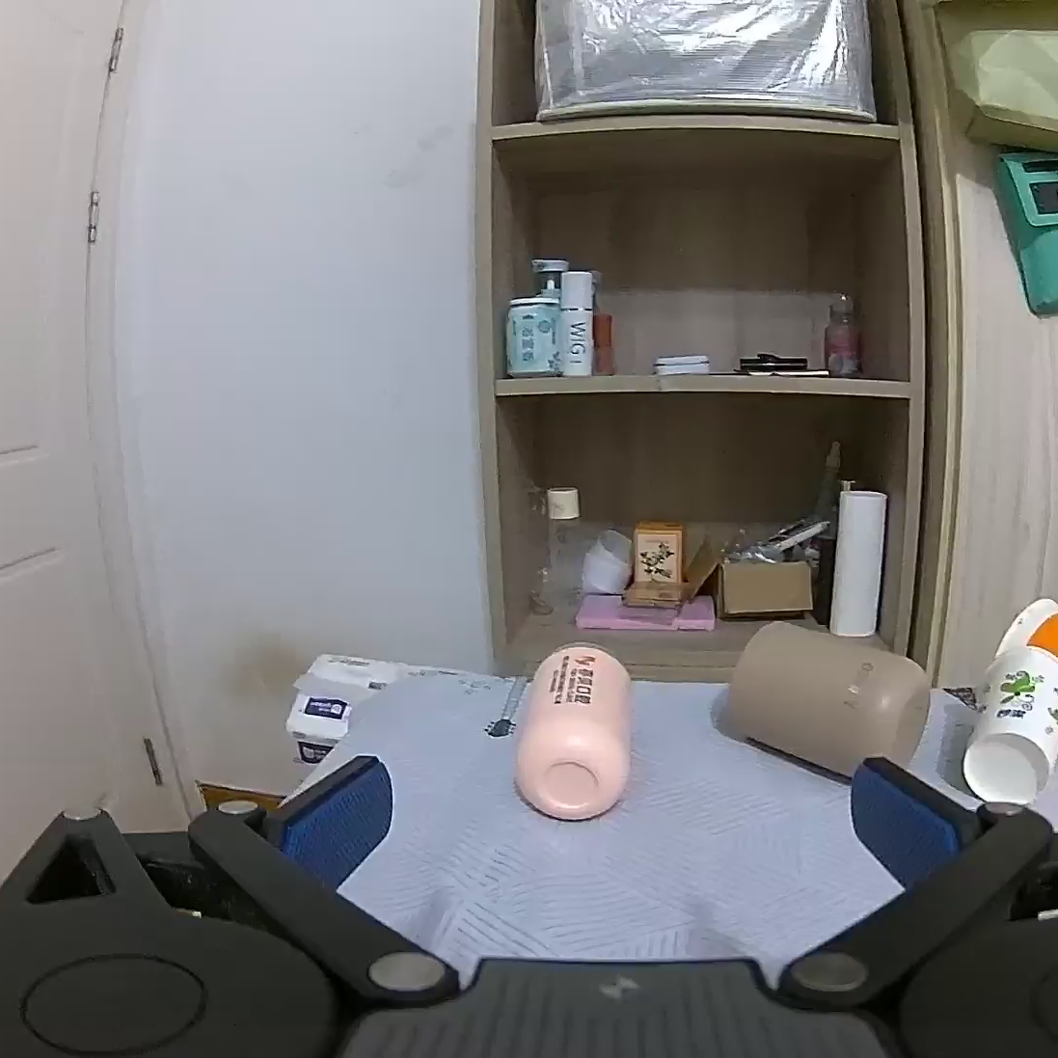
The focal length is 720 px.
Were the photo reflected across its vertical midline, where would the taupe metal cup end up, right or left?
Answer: Left.
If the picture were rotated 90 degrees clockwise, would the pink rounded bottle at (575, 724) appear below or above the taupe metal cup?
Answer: Above.
